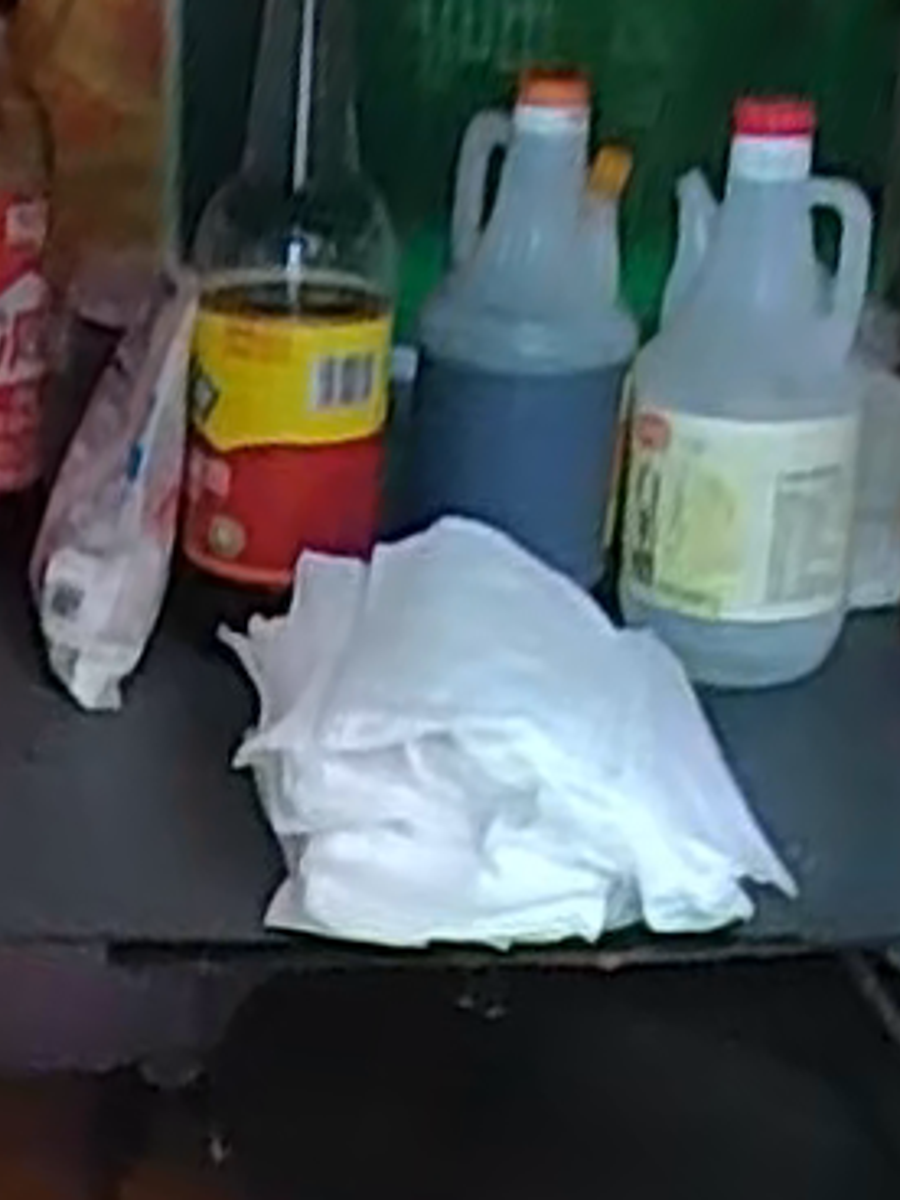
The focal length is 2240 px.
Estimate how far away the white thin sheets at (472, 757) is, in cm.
74.4
